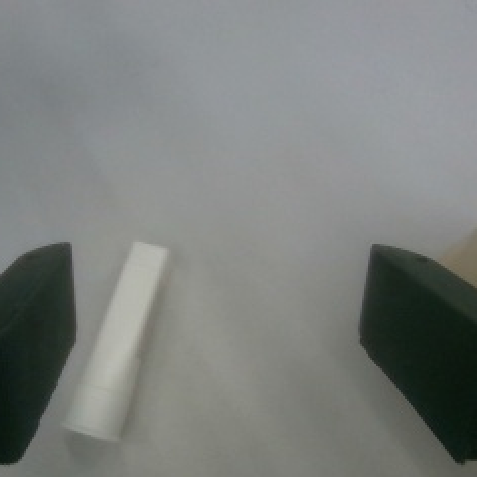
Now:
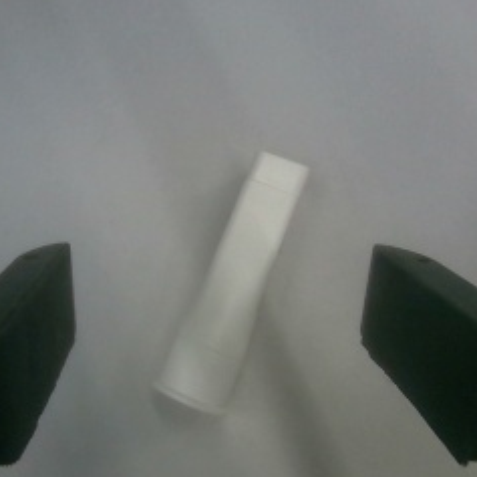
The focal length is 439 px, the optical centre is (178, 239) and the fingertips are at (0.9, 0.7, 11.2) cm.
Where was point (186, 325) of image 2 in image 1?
[86, 374]
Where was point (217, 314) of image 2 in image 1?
[107, 362]
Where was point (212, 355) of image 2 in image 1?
[106, 394]
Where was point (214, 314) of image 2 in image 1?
[104, 363]
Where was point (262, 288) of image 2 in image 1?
[141, 340]
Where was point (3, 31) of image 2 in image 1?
out of view
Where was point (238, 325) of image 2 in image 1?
[124, 369]
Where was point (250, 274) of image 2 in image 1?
[130, 330]
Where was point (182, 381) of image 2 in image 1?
[85, 417]
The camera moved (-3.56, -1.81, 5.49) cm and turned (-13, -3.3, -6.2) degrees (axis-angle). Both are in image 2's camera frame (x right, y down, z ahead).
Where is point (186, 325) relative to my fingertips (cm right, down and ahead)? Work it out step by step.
Match in image 1: (86, 374)
Lens distortion: small
With the camera's turn undone = (86, 374) rotated by (13, 3.3, 6.2) degrees = (107, 261)
Parallax in x = 107 − 186 = -79 px
Pixels from centre = 107 − 178 = -71 px
Depth = (focal length × move right − pixels from centre × move ahead) / parallax = (439 × (-3.56) − (-71) × 5.49) / (-79) = (-1562.84 − (-389.79)) / (-79) = -1173.05 / (-79) = 14.8 cm
Right of the camera = (x − centre x) × depth / focal length = (186 − 178) × 14.8 / 439 = 0.3 cm
Down from the camera = (y − centre y) × depth / focal length = (325 − 239) × 14.8 / 439 = 2.9 cm
Offset = (right, down, depth) − fingertips = (0.3, 2.9, 14.8) − (0.9, 0.7, 11.2) = (-0.6, 2.2, 3.6) cm
Would the fingertips close on that exact spot? no
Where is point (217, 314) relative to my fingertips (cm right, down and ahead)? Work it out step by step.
Match in image 1: (107, 362)
Lens distortion: small
With the camera's turn undone = (107, 362) rotated by (13, 3.3, 6.2) degrees = (128, 252)
Parallax in x = 128 − 217 = -89 px
Pixels from centre = 128 − 178 = -50 px
Depth = (focal length × move right − pixels from centre × move ahead) / parallax = (439 × (-3.56) − (-50) × 5.49) / (-89) = (-1562.84 − (-274.5)) / (-89) = -1288.34 / (-89) = 14.5 cm
Right of the camera = (x − centre x) × depth / focal length = (217 − 178) × 14.5 / 439 = 1.3 cm
Down from the camera = (y − centre y) × depth / focal length = (314 − 239) × 14.5 / 439 = 2.5 cm
Offset = (right, down, depth) − fingertips = (1.3, 2.5, 14.5) − (0.9, 0.7, 11.2) = (0.4, 1.8, 3.3) cm
Would the fingertips close on that exact spot? no
